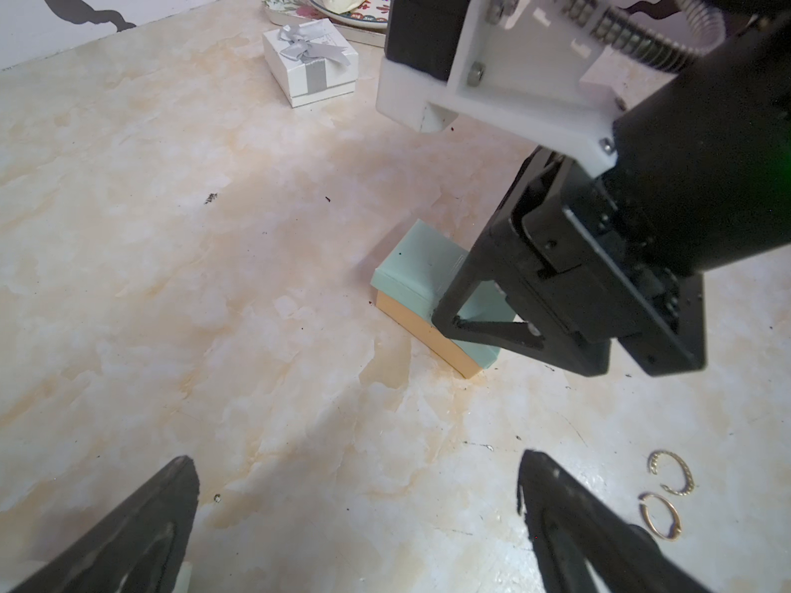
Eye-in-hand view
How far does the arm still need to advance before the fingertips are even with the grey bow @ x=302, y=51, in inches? 12.7
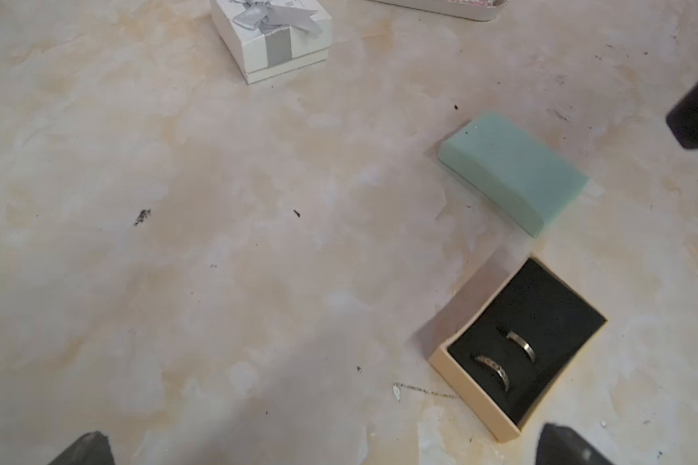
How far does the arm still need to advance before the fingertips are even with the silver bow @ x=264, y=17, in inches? 11.5
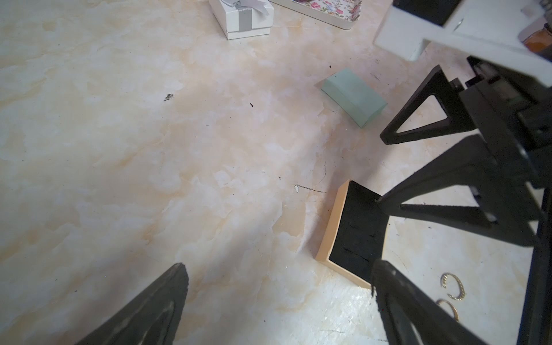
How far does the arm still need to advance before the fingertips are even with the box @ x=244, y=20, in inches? 10.9
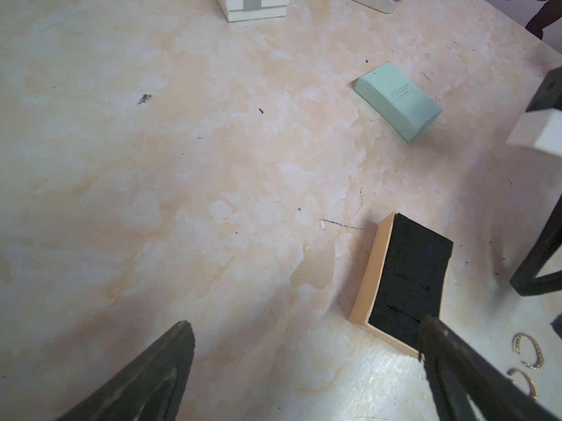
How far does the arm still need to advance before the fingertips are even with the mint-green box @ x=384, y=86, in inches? 8.1
